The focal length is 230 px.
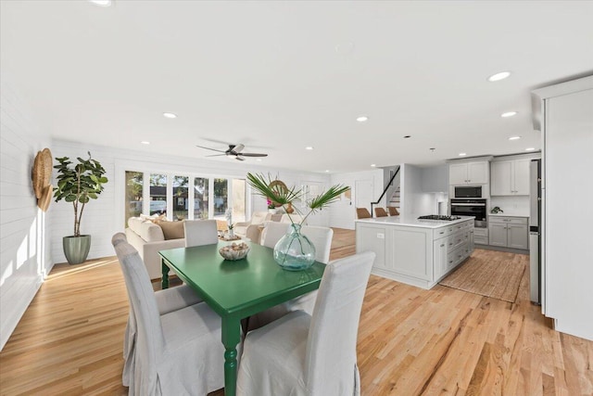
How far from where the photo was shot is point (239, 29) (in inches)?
59.2

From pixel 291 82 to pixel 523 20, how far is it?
1611 millimetres

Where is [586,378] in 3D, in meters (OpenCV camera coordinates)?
(2.00, 1.25, 1.62)

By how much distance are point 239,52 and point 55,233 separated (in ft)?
17.0

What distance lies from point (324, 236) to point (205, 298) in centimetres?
111

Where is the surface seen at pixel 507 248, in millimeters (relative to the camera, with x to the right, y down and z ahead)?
(4865, 1155, 5406)

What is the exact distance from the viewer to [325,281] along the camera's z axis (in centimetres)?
100

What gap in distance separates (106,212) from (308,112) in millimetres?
4774

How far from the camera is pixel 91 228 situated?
15.5 ft

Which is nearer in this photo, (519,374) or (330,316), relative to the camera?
(330,316)

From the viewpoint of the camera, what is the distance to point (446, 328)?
224 cm

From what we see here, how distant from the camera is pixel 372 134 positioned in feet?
12.7

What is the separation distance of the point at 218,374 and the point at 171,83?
2.38m

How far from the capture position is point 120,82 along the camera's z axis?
217cm

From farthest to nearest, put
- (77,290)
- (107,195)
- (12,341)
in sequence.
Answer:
(107,195) → (77,290) → (12,341)

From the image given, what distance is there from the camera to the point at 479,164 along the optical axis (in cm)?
586

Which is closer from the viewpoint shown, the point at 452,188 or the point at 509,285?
the point at 509,285

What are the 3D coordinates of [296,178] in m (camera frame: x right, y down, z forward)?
(0.02, -0.73, 8.81)

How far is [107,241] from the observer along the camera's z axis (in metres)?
4.86

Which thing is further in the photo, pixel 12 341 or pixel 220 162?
pixel 220 162

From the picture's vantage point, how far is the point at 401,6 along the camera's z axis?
4.29ft

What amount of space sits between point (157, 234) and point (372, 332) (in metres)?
3.14

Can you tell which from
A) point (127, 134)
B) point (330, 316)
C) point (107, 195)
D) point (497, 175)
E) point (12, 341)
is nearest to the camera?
point (330, 316)
